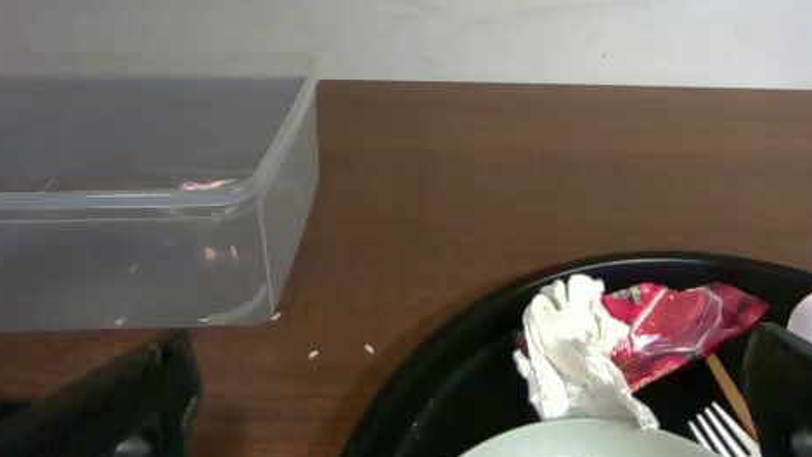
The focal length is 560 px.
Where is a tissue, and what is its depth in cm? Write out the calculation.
Location: (575, 347)
Edge pixels: (554, 283), (593, 417)
Span in the image = √((593 - 554)² + (417 - 283)²) = 140 px
Actual span ≈ 7.0 cm
Distance = focal length × actual span / span in the image = 560 × 7.0 / 140 = 28.0 cm
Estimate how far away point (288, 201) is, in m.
0.33
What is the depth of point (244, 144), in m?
0.43
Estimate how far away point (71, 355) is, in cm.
29.6
